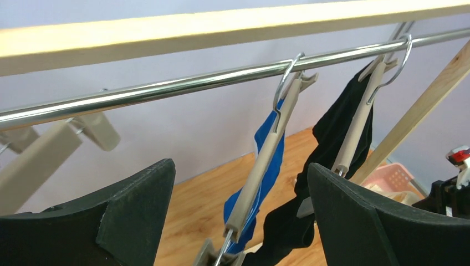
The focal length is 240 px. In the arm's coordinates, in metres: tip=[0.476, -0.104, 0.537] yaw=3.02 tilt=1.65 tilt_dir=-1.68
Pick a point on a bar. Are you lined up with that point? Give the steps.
Bar: pixel (43, 113)
Going straight down, the gripper lands at: (234, 196)
Offset right in the image ≈ -0.096 m
Offset up in the image ≈ -0.007 m (measured parallel to the ground, though from here the point appears above the landing spot)
Image right, in the arm's axes = (cos(yaw), sin(yaw)) = (cos(3.02), sin(3.02)) = (-0.993, 0.121)
Image up, in the arm's axes = (-sin(yaw), cos(yaw)) = (-0.121, -0.993)
Move = offset right · image right + offset up · image up = -0.096 · (-0.993, 0.121) + (-0.007) · (-0.121, -0.993) = (0.096, -0.005) m
New position = tip + move = (0.476, -0.104) + (0.096, -0.005) = (0.572, -0.109) m
Distance to move = √(0.096² + (-0.005)²) = 0.096 m
Lined up (within 0.02 m)? 0.096 ≥ 0.02, so no
